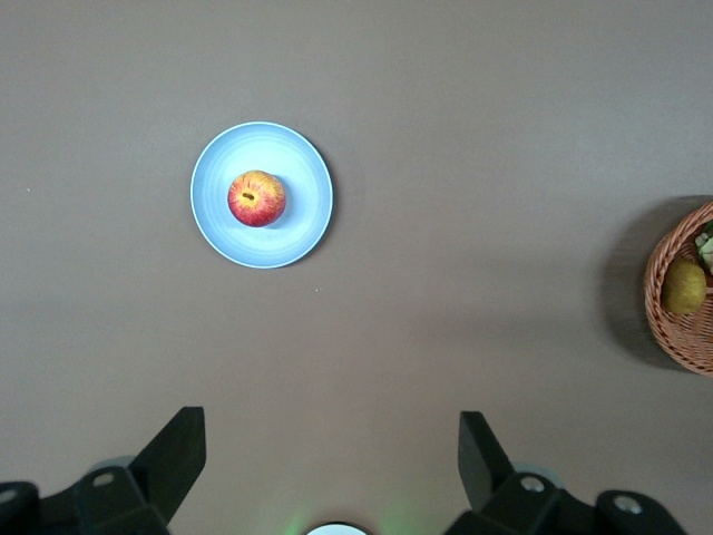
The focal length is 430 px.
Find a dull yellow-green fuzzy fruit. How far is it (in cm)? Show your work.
Location: (684, 289)
Opposite edges: (684, 259), (684, 313)
Span in pixels = 313 - 259 = 54 px
True span ≈ 6.9 cm
Depth = focal length * true span / span in pixels = 430 * 6.9 / 54 = 54.9 cm
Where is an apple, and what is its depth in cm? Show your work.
Location: (256, 194)
Opposite edges: (237, 178), (277, 218)
Span in pixels = sqrt((277 - 237)^2 + (218 - 178)^2) = 57 px
True span ≈ 7.2 cm
Depth = focal length * true span / span in pixels = 430 * 7.2 / 57 = 54.3 cm
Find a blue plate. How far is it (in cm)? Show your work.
Location: (269, 147)
Opposite edges: (261, 122), (261, 268)
Span in pixels = 268 - 122 = 146 px
True span ≈ 19.9 cm
Depth = focal length * true span / span in pixels = 430 * 19.9 / 146 = 58.6 cm
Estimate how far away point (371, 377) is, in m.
0.649
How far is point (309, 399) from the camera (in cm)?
66.1
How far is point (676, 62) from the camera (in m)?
0.554
